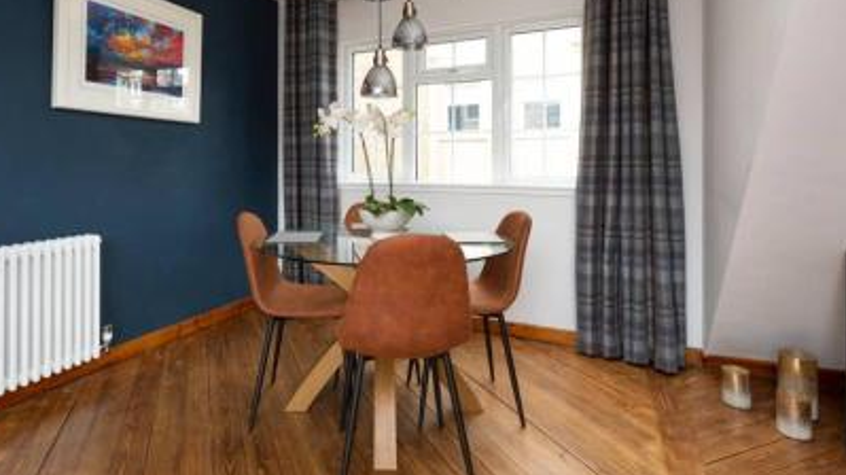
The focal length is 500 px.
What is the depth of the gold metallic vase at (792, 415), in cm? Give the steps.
Opposite edges: (794, 391), (794, 440)
Real size ~ 19.6 cm
Apparent size = 440 - 391 = 49 px
Depth = focal length * real size / apparent size = 500 * 19.6 / 49 = 200.0 cm
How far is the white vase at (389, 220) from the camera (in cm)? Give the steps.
Opposite edges: (361, 217), (412, 217)
Real size ~ 23.9 cm
Apparent size = 412 - 361 = 51 px
Depth = focal length * real size / apparent size = 500 * 23.9 / 51 = 234.3 cm
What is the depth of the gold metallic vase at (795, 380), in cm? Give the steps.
Opposite edges: (811, 354), (813, 420)
Real size ~ 27.0 cm
Apparent size = sqrt((813 - 811)**2 + (420 - 354)**2) = 66 px
Depth = focal length * real size / apparent size = 500 * 27.0 / 66 = 204.5 cm
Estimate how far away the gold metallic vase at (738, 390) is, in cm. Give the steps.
Opposite edges: (736, 364), (736, 409)
Real size ~ 20.1 cm
Apparent size = 409 - 364 = 45 px
Depth = focal length * real size / apparent size = 500 * 20.1 / 45 = 223.3 cm
